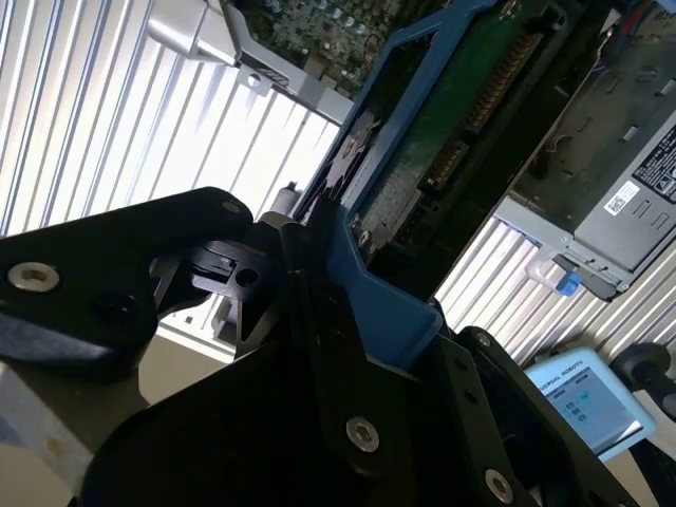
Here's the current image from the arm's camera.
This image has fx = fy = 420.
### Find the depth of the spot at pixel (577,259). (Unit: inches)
13.2 inches

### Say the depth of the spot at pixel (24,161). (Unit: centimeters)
47.8 centimeters

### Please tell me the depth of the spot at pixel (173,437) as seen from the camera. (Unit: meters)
0.060 meters

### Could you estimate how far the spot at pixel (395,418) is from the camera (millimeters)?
88 millimeters

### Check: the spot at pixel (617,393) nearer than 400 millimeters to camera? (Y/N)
N

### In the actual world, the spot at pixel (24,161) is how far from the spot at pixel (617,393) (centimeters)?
81.6 centimeters

